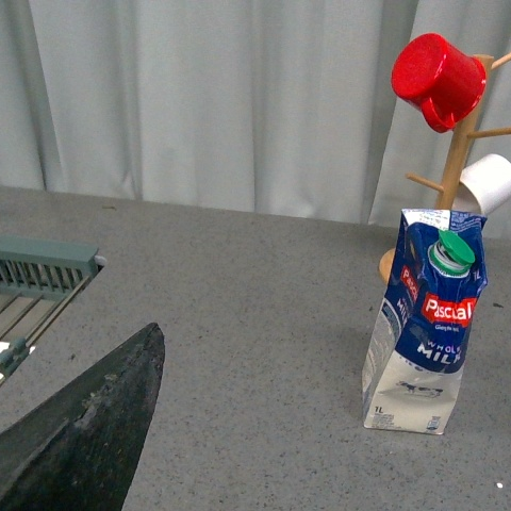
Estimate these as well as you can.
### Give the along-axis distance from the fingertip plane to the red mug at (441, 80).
0.354 m or so.

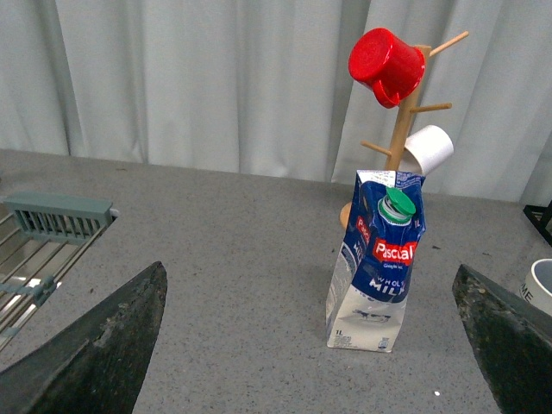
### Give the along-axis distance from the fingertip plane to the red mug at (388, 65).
0.354 m or so.

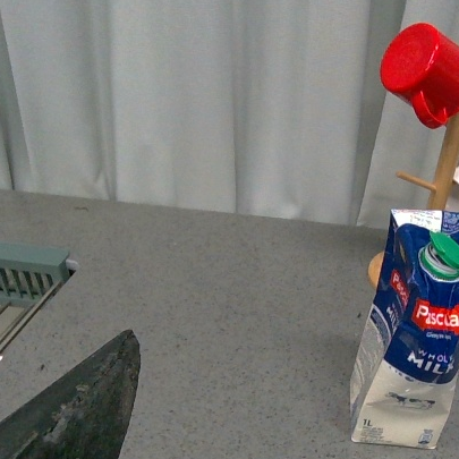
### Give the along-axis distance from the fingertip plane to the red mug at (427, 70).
0.353 m or so.

